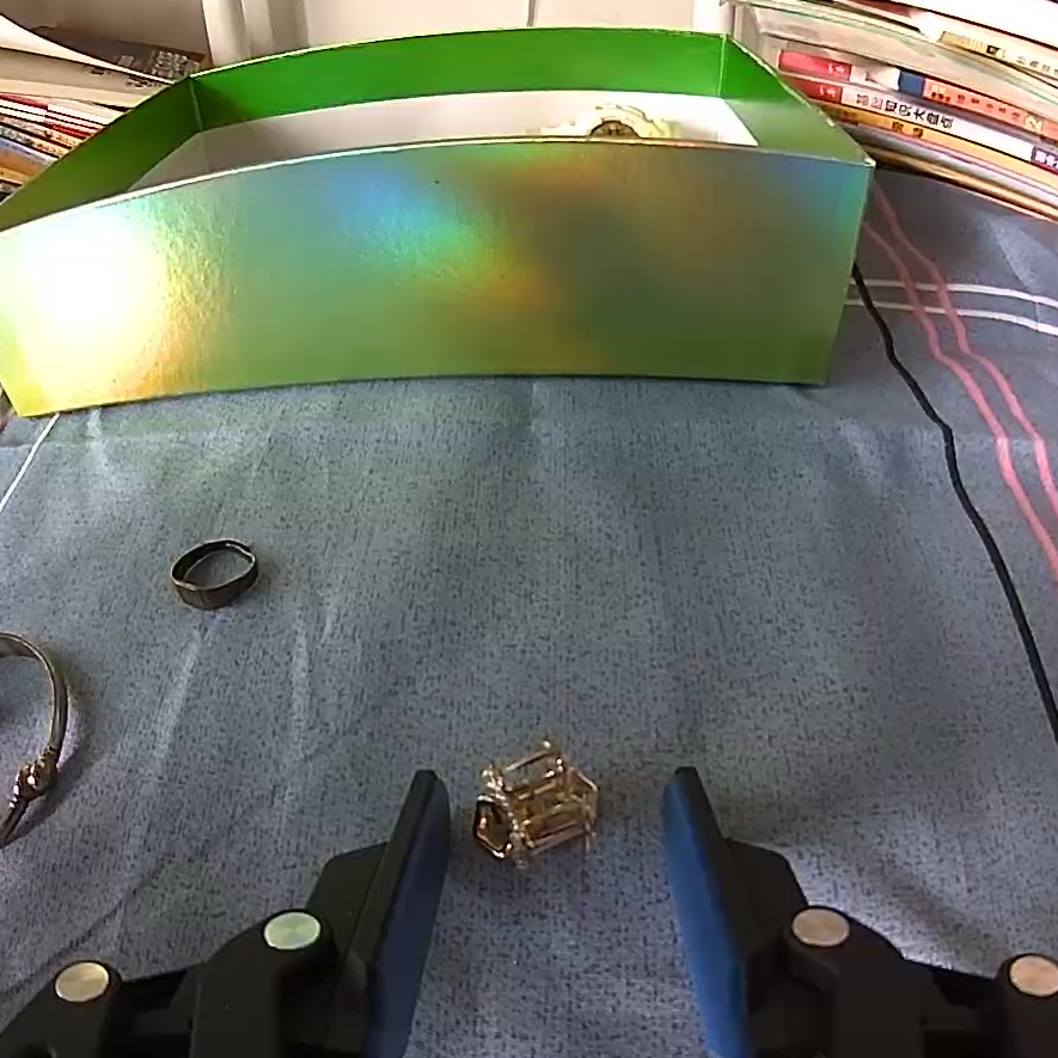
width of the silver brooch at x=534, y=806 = 0.023 metres
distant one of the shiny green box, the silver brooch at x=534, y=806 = the shiny green box
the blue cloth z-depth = 0.161 metres
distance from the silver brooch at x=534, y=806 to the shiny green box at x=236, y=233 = 0.159 metres
